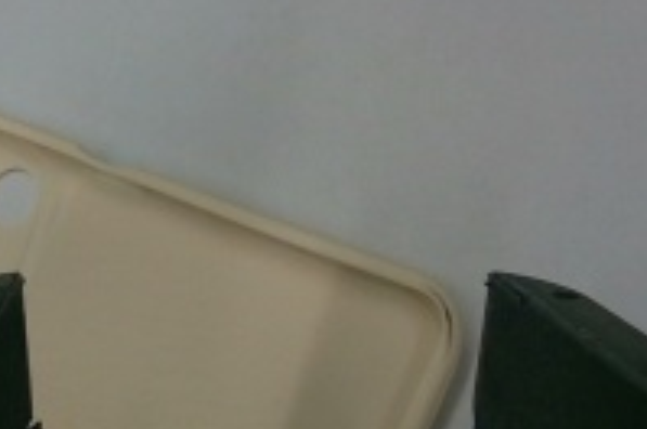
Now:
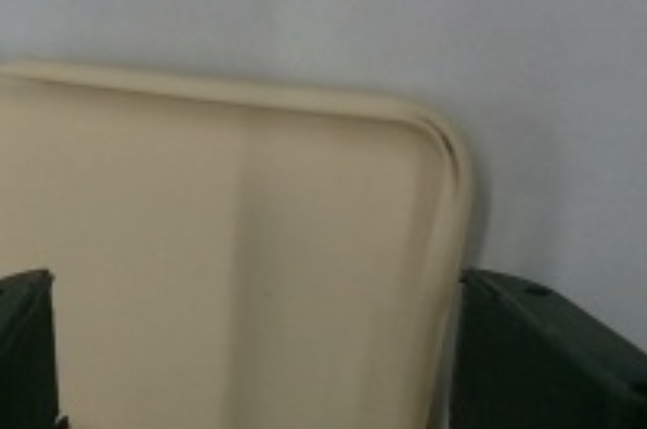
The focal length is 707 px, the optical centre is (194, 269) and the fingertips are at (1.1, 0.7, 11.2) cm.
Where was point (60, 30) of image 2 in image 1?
[169, 158]
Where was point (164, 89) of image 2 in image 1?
[238, 219]
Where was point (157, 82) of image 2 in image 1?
[235, 213]
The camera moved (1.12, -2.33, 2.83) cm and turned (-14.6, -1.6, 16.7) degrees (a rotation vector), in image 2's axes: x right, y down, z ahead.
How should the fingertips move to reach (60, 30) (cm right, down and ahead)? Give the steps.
In image 1: (169, 158)
Lens distortion: small
Corrected for the turn = (169, 158) rotated by (14.6, 1.6, -16.7) degrees = (127, -25)
Disparity in x = 127 - 60 = 67 px
Pixels from centre = 127 - 194 = -67 px
Depth = (focal length * move right - pixels from centre * move ahead) / disparity = (707 * 1.12 - (-67) * 2.83) / 67 = (791.84 - (-189.61)) / 67 = 981.45 / 67 = 14.6 cm
Right of the camera = (x - centre x) * depth / focal length = (60 - 194) * 14.6 / 707 = -2.8 cm
Down from the camera = (y - centre y) * depth / focal length = (30 - 269) * 14.6 / 707 = -4.9 cm
From the fingertips = (right, down, depth) - fingertips = (-2.8, -4.9, 14.6) - (1.1, 0.7, 11.2) = (-3.9, -5.6, 3.4) cm
If I closed now, would that point be between the fingertips? no
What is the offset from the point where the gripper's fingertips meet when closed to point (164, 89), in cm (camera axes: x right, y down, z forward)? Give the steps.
In image 1: (238, 219)
Lens distortion: small
Corrected for the turn = (238, 219) rotated by (14.6, 1.6, -16.7) degrees = (216, 18)
Disparity in y = 18 - 89 = -71 px
Pixels from centre = 18 - 269 = -251 px
Depth = (focal length * move down - pixels from centre * move ahead) / disparity = (707 * (-2.33) - (-251) * 2.83) / (-71) = (-1647.31 - (-710.33)) / (-71) = -936.98 / (-71) = 13.2 cm
Right of the camera = (x - centre x) * depth / focal length = (164 - 194) * 13.2 / 707 = -0.6 cm
Down from the camera = (y - centre y) * depth / focal length = (89 - 269) * 13.2 / 707 = -3.4 cm
From the fingertips = (right, down, depth) - fingertips = (-0.6, -3.4, 13.2) - (1.1, 0.7, 11.2) = (-1.7, -4.1, 2.0) cm
If I closed now, would that point be between the fingertips? no
